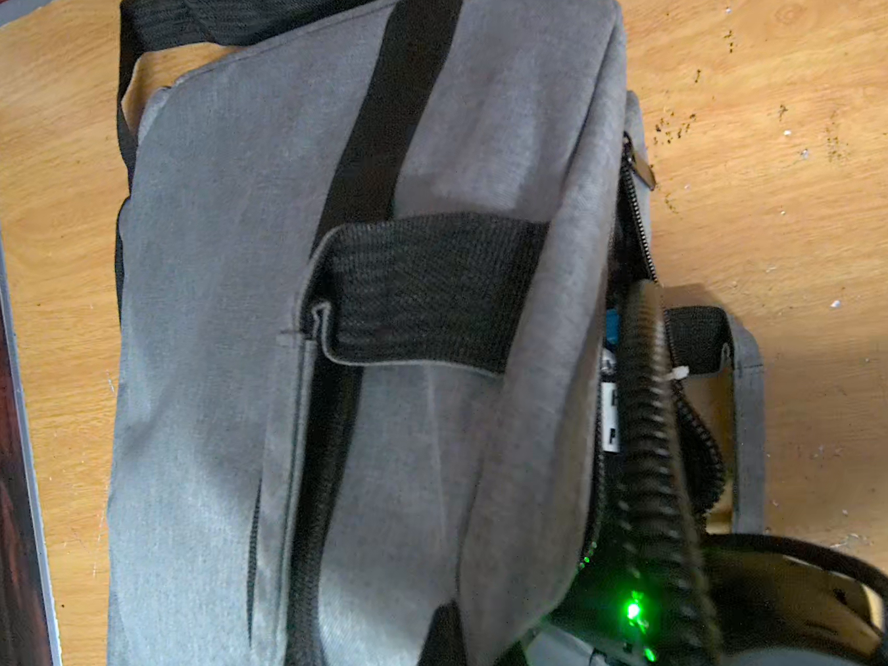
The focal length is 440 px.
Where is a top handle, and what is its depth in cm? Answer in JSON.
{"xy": [426, 286], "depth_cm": 10.6}
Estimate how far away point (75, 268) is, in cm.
36.2
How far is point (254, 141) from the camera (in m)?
0.203
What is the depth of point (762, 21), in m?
0.241
